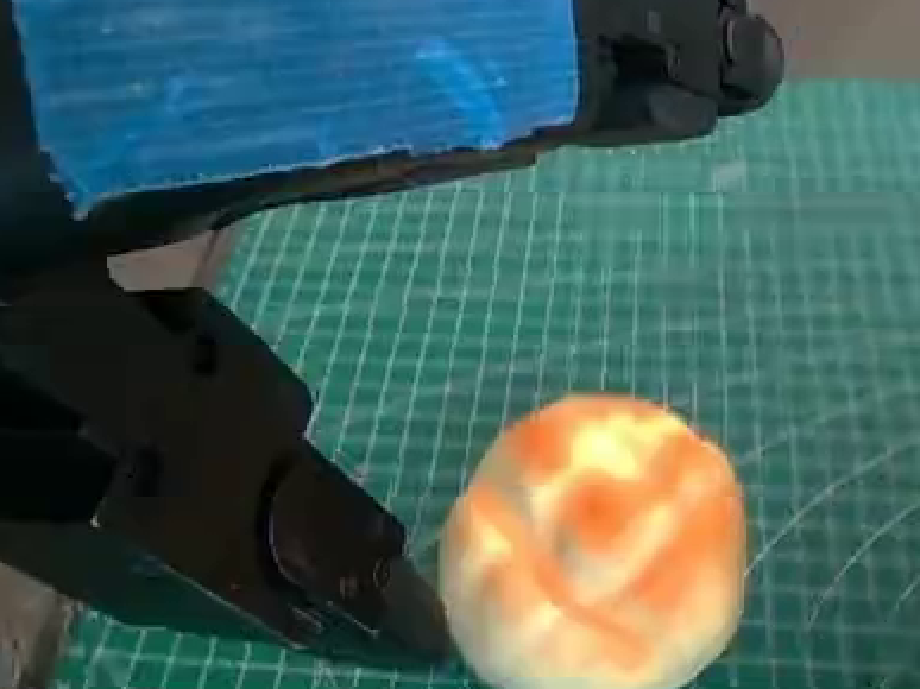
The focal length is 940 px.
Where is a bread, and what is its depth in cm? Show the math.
Position in the image: (595, 531)
Endpoints: (440, 552), (745, 552)
Size in pixels = 745 − 440 = 305 px
Actual size ≈ 7.5 cm
Depth = focal length × actual size ÷ size in pixels = 940 × 7.5 ÷ 305 = 23.1 cm
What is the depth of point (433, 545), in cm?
26.6
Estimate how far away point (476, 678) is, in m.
0.241
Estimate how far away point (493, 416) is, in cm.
29.4
